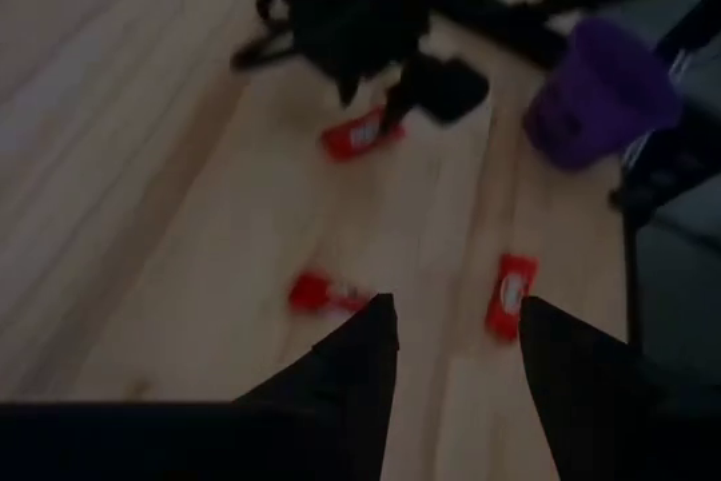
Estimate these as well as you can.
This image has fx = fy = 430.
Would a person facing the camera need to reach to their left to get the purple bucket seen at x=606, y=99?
yes
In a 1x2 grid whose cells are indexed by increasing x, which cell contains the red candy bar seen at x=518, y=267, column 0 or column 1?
column 1
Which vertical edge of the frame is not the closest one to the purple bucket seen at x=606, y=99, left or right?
left
